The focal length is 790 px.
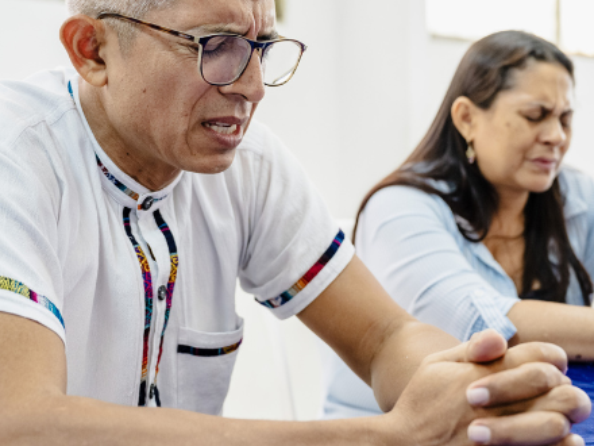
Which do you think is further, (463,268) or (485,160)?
(485,160)

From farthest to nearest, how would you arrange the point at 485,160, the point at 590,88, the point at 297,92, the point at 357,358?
the point at 590,88
the point at 297,92
the point at 485,160
the point at 357,358

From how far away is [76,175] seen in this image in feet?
3.54

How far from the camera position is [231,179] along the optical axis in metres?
1.29

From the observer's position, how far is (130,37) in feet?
3.43

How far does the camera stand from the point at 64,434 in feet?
2.43

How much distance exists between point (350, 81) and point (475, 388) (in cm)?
326

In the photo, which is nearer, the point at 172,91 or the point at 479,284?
the point at 172,91

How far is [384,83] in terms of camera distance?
12.3ft

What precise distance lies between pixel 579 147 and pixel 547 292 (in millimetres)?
3496

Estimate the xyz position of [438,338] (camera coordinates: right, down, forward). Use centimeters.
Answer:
(20, 17, 112)

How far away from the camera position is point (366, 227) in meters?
1.84

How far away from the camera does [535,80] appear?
1919mm

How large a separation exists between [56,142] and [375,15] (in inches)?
115

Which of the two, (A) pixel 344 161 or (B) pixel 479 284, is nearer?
(B) pixel 479 284

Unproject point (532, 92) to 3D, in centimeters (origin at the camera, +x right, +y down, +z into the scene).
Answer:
(58, -32, 192)

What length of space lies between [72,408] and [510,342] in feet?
3.19

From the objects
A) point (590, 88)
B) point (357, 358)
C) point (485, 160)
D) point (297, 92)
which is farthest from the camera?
point (590, 88)

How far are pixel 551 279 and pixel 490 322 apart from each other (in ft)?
1.42

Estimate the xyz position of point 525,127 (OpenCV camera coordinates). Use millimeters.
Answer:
(567, -236, 1915)

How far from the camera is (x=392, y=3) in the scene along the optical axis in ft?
12.0

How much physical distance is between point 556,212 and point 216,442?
1457mm

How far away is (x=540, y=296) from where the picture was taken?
6.09 ft
